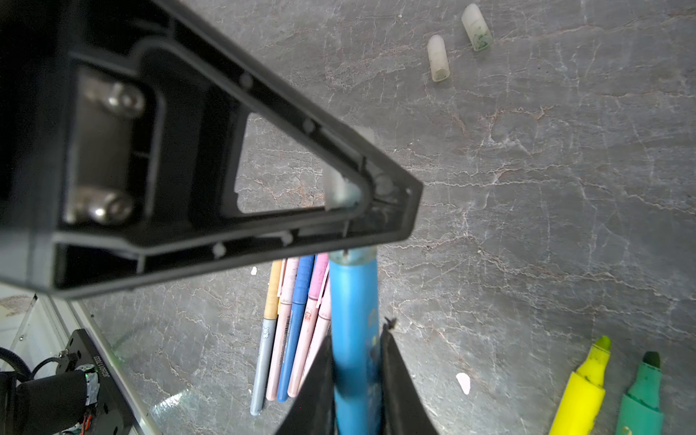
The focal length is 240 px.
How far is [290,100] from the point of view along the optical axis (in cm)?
6.0

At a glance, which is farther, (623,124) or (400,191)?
(623,124)

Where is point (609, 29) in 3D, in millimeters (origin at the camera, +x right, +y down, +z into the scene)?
(188, -125, 183)

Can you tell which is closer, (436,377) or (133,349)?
(436,377)

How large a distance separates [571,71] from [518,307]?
0.17 metres

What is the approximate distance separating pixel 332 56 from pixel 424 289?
263 mm

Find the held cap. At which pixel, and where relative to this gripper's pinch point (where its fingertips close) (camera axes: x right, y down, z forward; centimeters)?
(341, 189), offset (-0.3, -5.6, -2.5)

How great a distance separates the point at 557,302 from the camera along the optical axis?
0.16m

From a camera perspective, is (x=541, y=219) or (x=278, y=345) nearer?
(x=541, y=219)

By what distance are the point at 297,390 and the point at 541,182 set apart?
0.828 ft

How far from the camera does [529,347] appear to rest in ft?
0.53

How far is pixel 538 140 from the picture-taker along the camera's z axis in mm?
186

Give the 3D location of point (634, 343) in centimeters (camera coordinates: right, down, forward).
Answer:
(16.3, 7.5, 14.4)

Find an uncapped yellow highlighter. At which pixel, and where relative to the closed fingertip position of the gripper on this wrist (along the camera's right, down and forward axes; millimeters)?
(587,384), offset (132, 43, 45)

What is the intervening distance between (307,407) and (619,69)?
0.881ft

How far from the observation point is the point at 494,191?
0.19 metres

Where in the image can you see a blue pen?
(353, 301)

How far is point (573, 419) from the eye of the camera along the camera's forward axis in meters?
0.14

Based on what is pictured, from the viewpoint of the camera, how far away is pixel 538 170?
0.597 feet

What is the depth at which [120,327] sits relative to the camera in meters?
0.35
